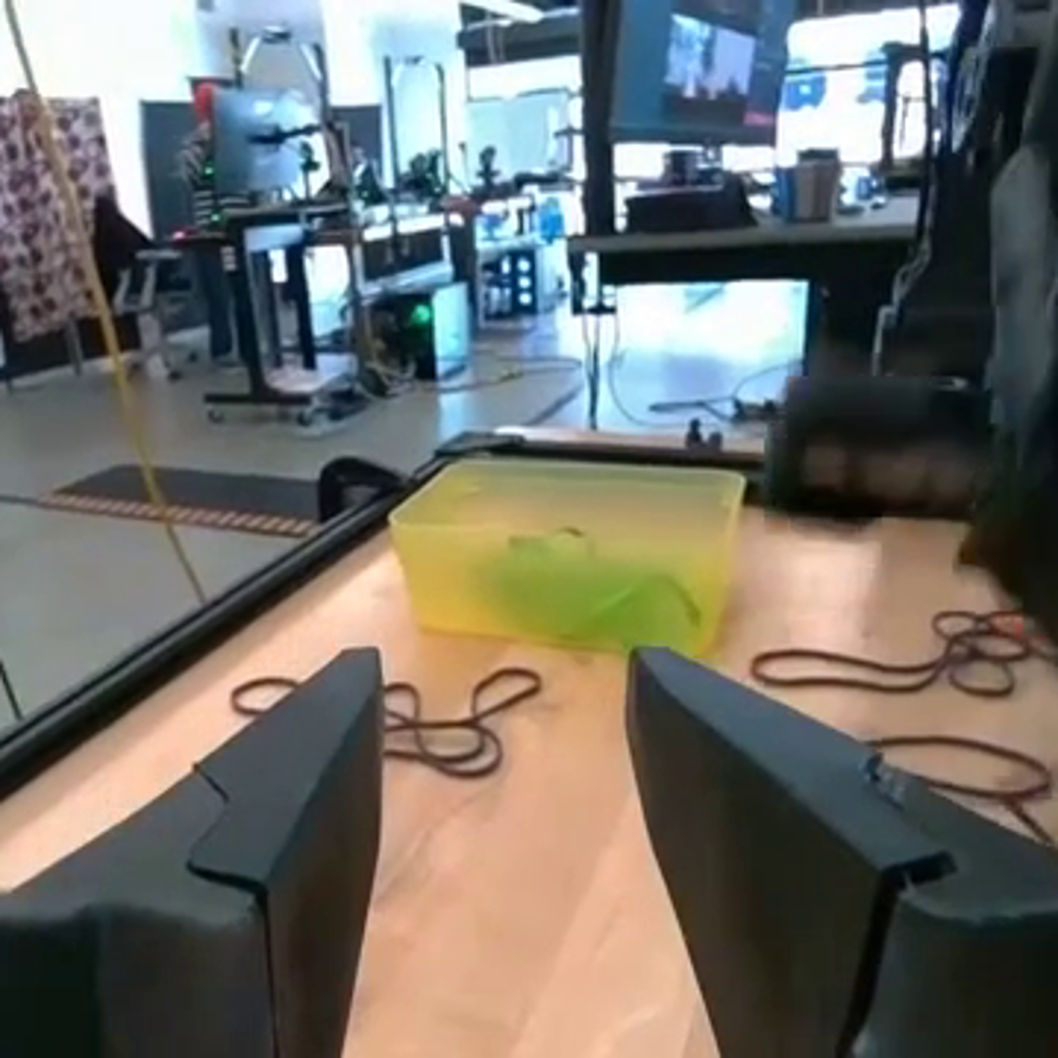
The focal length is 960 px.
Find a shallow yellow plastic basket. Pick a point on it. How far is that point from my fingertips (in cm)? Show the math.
Where the fingertips would meet: pixel (507, 705), depth: about 11.0 cm
Shallow yellow plastic basket: pixel (559, 553), depth: about 49.9 cm
Forward = object depth - fingertip depth = 49.9 - 11.0 = 38.9 cm
Right of the fingertips: about 6.3 cm
Down from the fingertips: about -1.1 cm
Distance = sqrt(forward^2 + right^2 + down^2) = sqrt(38.9^2 + 6.3^2 + (-1.1)^2) = 39.4 cm
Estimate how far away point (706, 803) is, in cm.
8.4
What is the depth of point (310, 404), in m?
4.351
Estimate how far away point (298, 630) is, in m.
0.563
